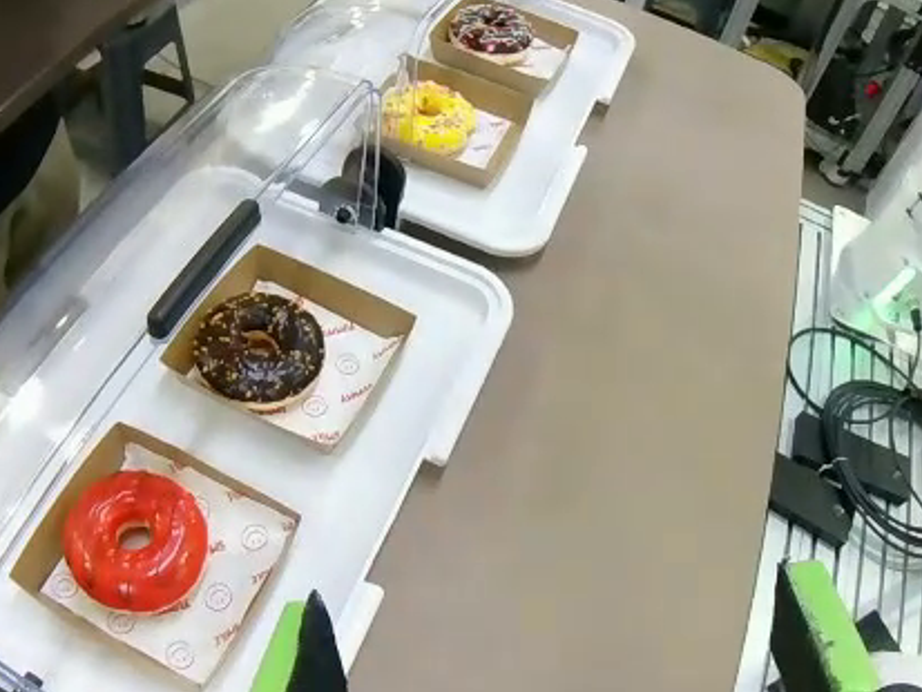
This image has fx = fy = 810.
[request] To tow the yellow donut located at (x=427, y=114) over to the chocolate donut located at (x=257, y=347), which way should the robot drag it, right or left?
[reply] left
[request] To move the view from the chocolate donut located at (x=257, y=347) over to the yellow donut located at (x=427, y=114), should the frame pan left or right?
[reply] right
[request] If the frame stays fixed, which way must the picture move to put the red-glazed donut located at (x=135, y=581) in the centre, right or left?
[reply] right
